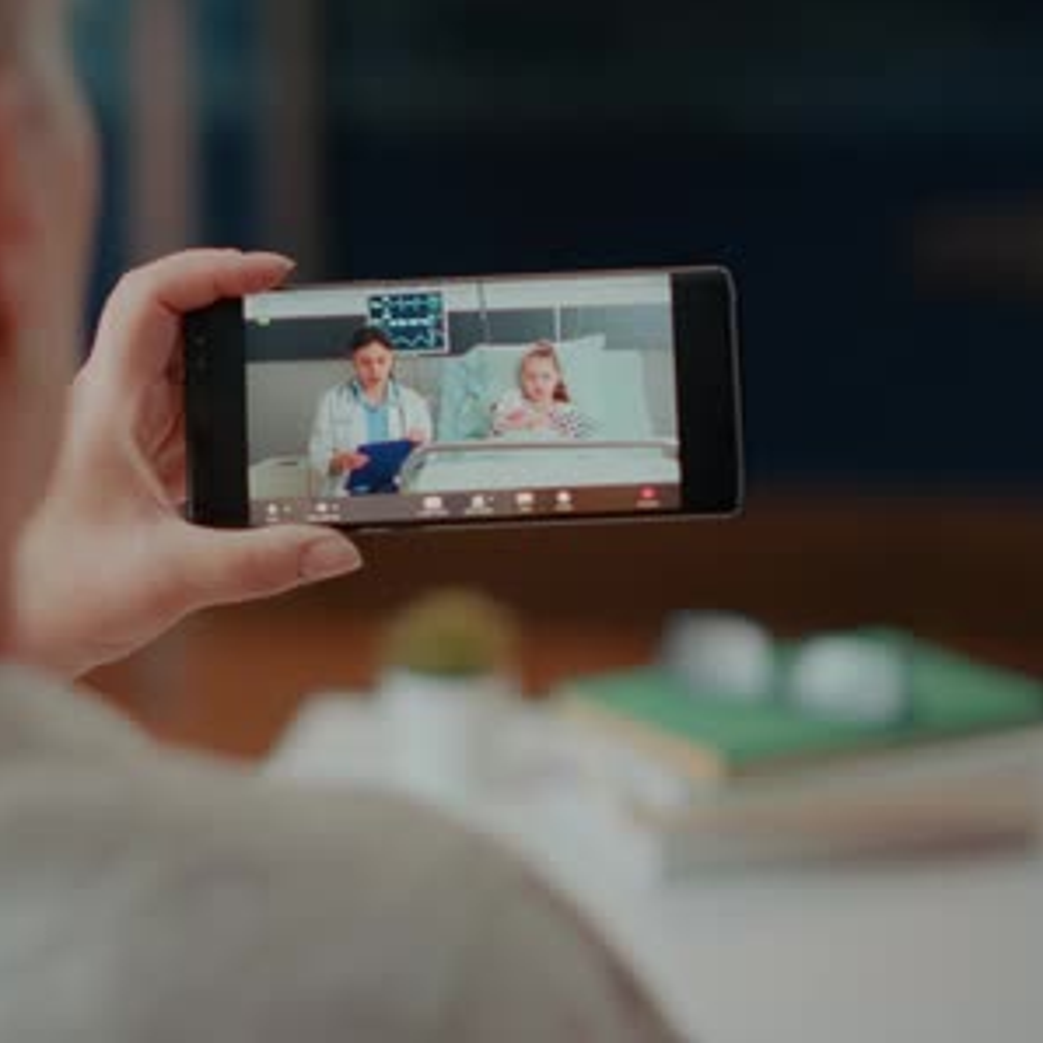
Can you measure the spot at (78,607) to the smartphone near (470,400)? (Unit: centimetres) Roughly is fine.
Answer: About 13 centimetres.
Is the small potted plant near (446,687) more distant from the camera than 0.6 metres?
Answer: yes
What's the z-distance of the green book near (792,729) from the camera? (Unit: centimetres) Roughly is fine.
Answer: Approximately 120 centimetres.
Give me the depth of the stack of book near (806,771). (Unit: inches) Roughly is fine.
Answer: Estimated at 47 inches.
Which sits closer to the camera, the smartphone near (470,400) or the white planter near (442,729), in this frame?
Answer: Going with the smartphone.
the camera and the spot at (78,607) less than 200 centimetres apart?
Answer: yes
